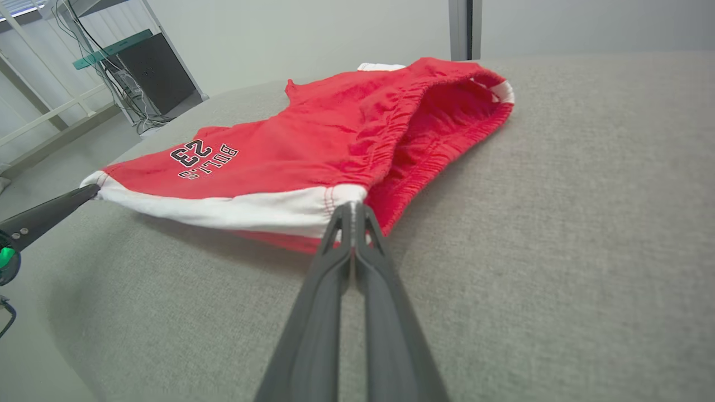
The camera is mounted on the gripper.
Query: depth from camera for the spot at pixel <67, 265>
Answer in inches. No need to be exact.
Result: 10
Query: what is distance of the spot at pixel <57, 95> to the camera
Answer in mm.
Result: 1637
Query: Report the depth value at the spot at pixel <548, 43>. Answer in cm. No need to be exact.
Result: 53
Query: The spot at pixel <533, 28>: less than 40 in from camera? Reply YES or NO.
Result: YES.
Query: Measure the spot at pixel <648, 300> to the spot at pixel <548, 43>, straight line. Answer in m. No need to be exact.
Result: 0.62
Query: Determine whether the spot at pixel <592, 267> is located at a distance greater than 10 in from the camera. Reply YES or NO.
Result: NO.
